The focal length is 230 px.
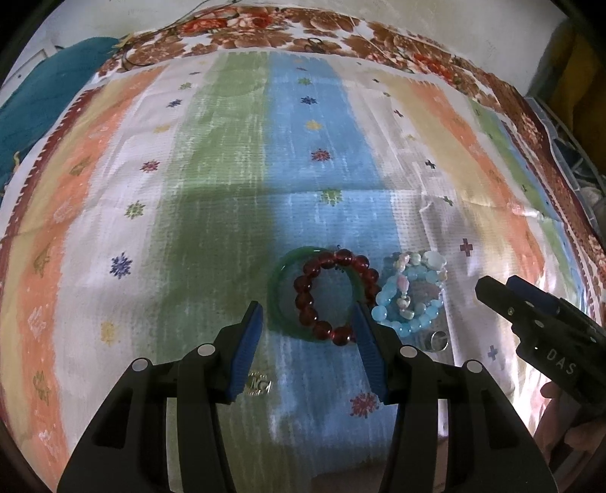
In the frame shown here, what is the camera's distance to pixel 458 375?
0.064 m

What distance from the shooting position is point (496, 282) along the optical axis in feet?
0.393

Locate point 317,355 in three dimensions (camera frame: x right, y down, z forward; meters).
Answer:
(0.008, 0.074, 0.152)

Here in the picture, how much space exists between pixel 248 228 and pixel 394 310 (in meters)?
0.133

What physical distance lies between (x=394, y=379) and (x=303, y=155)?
217 mm

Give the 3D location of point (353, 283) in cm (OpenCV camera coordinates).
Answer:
(3.6, 2.6, 18.0)

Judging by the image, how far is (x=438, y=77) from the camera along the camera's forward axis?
442 millimetres

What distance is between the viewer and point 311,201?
0.666 ft

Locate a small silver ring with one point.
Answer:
(437,341)

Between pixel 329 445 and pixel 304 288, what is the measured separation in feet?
0.394

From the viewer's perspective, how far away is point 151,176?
19.2cm

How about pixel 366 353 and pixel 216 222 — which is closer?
pixel 366 353

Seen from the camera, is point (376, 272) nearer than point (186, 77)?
Yes

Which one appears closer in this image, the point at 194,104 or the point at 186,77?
the point at 194,104

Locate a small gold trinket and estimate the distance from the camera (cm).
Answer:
[260, 386], 13.5 cm

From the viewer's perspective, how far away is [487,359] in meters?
0.157

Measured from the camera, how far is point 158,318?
14.0cm

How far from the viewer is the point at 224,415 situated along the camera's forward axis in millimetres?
120

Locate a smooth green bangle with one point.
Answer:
(280, 299)

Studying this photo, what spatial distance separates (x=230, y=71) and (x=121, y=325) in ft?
1.307
